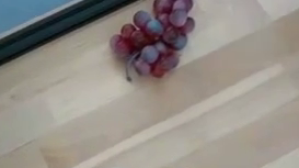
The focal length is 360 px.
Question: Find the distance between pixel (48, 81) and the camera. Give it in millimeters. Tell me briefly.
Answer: Somewhere near 403 mm.

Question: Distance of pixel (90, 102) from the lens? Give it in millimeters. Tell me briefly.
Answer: Depth: 397 mm.

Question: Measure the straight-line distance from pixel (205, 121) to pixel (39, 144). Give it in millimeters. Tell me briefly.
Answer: Straight line: 185 mm.

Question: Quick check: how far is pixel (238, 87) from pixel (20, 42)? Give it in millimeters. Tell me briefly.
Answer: Around 253 mm.

